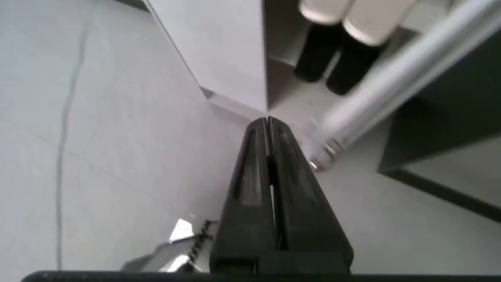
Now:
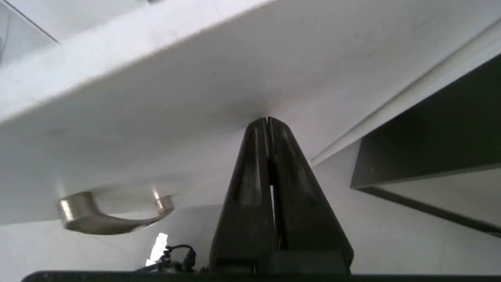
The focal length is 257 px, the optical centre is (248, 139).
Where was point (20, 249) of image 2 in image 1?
[92, 198]
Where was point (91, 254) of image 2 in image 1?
[147, 208]
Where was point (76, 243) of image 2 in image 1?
[135, 198]
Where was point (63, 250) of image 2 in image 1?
[124, 202]
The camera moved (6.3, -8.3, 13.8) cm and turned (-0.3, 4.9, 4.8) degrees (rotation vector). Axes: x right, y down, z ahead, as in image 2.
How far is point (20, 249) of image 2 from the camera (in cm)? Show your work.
Same point in image 1: (92, 198)
Lens distortion: small
With the camera's turn undone = (92, 198) rotated by (0.3, -4.9, -4.8) degrees = (66, 214)
Parallax in x = 66 − 20 = 46 px
Pixels from centre = 66 − 248 = -182 px
Depth = (focal length × move right − pixels from centre × move ahead) ÷ parallax = (257 × 6.3 − (-182) × 13.8) ÷ 46 = (1619.1 − (-2511.6)) ÷ 46 = 4130.7 ÷ 46 = 89.8 cm
